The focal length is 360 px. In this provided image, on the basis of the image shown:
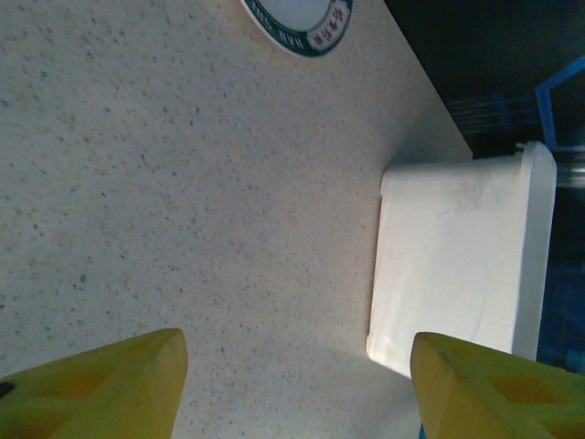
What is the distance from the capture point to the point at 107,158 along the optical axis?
0.222 meters

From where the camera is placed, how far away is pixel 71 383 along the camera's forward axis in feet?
0.229

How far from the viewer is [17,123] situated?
7.38 inches

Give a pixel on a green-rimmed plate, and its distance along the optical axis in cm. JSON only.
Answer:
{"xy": [297, 16], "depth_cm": 33.0}

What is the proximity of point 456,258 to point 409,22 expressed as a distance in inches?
12.76

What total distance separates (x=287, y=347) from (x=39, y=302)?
23.7 cm

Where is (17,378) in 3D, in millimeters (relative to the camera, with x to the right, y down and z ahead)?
(-51, 30, 66)

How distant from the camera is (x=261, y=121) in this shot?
0.316 m

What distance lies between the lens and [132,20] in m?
0.226

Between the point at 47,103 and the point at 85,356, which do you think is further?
the point at 47,103

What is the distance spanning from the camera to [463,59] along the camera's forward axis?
0.524 metres

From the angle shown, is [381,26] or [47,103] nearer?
[47,103]

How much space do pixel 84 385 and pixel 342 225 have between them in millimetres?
373

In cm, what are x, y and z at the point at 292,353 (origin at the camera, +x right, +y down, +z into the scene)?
(0.0, 14.3, 37.9)

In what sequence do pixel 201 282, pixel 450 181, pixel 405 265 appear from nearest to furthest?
pixel 201 282, pixel 450 181, pixel 405 265

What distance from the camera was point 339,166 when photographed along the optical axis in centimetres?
41.3

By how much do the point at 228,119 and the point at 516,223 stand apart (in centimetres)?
30.2

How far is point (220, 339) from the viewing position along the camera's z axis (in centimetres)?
30.5
